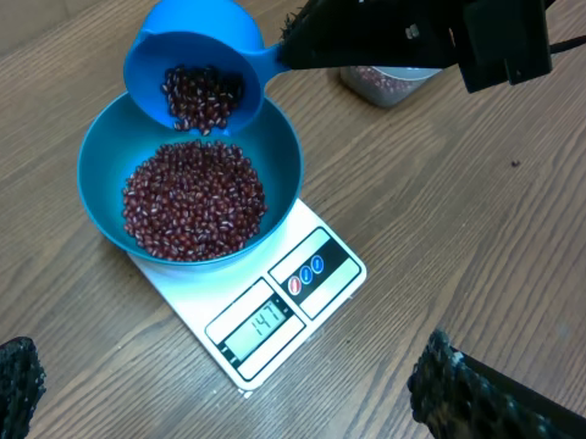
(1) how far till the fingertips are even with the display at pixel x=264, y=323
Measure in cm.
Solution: About 18.7 cm.
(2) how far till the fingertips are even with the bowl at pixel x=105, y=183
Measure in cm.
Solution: About 23.3 cm.
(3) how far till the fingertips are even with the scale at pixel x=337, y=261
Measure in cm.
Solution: About 23.0 cm.
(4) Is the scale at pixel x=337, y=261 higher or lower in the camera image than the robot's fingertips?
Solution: Higher.
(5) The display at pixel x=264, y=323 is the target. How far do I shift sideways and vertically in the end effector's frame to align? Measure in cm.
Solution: Right by 2.4 cm, down by 14.9 cm.
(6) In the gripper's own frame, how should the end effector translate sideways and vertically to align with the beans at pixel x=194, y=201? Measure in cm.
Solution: Left by 3.4 cm, down by 5.9 cm.
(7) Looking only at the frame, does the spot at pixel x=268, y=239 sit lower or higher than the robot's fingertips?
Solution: Higher.
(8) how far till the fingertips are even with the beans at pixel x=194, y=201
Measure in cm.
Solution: About 23.3 cm.
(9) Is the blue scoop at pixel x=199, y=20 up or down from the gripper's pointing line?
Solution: Up.
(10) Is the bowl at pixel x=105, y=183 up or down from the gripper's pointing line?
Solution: Down.
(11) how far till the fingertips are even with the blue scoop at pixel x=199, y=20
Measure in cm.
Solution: About 16.1 cm.
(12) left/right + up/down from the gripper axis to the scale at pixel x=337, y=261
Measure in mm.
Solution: Right by 91 mm, down by 115 mm.
